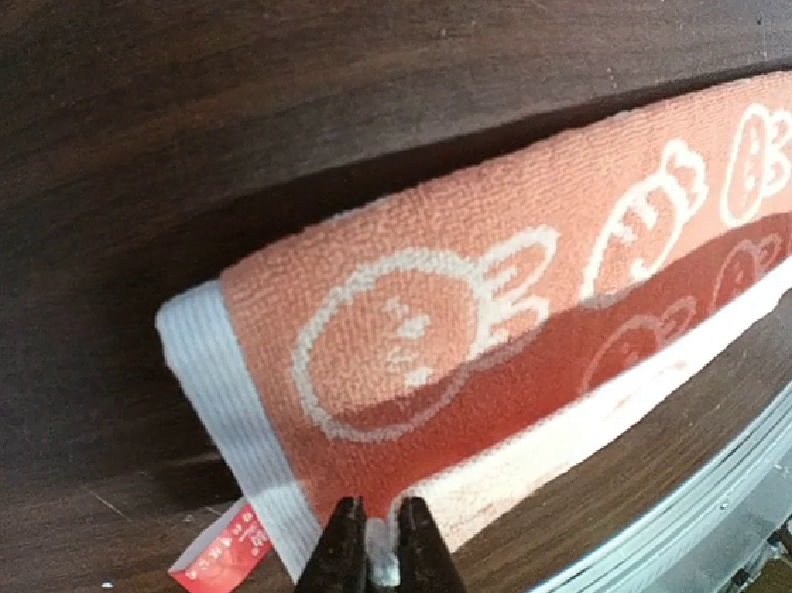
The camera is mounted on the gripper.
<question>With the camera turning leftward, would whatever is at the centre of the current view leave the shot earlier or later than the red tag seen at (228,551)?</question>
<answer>earlier</answer>
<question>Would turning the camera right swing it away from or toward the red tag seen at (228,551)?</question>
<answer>away from</answer>
